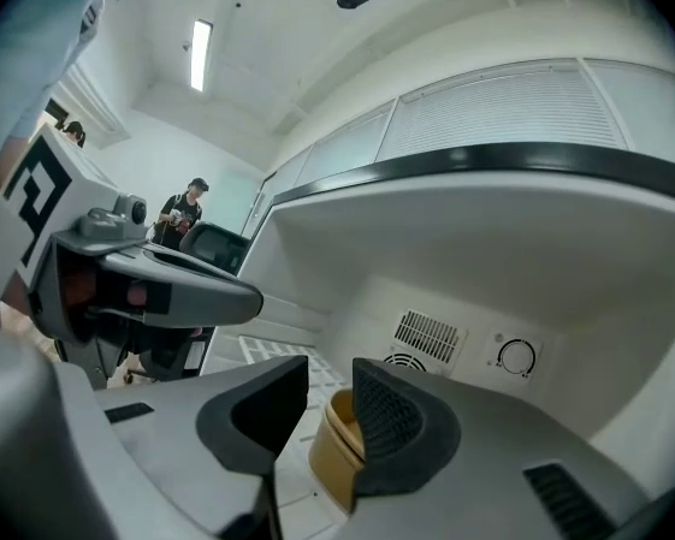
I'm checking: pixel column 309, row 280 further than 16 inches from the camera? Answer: no
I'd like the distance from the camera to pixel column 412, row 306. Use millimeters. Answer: 277 millimeters
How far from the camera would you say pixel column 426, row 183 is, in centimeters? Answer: 8.8 centimeters
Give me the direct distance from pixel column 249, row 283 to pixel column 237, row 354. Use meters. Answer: 0.120 meters
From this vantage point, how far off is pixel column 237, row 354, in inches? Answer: 9.9 inches
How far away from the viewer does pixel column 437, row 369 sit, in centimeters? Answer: 21.5 centimeters
